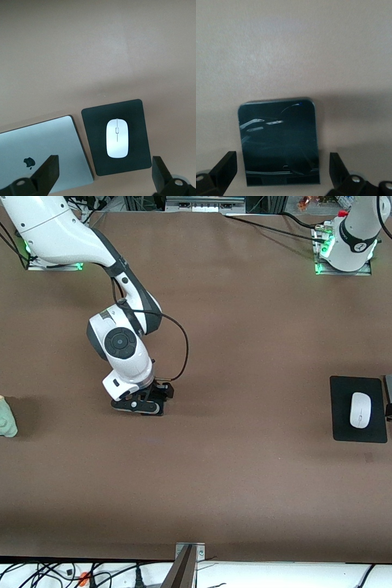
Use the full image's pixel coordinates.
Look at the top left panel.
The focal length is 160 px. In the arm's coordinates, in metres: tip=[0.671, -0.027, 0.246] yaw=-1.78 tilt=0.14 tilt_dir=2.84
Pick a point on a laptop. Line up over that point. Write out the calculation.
Laptop: pixel (29, 151)
Spot straight below the gripper: (113, 101)
Gap right in the picture ≈ -0.231 m
Gap up in the picture ≈ -0.133 m
Picture right, in the arm's axes = (cos(yaw), sin(yaw)) = (cos(-1.78), sin(-1.78)) = (-0.208, -0.978)
Picture up, in the arm's axes = (-sin(yaw), cos(yaw)) = (0.978, -0.208)
Move = gap right * picture right + gap up * picture up = -0.231 * (-0.208, -0.978) + (-0.133) * (0.978, -0.208) = (-0.082, 0.254) m
Goal = tip + move = (0.671, -0.027) + (-0.082, 0.254) = (0.589, 0.227) m
Distance to move = sqrt((-0.082)^2 + 0.254^2) = 0.267 m
Lined up already (within 0.02 m)? 0.267 >= 0.02, so no
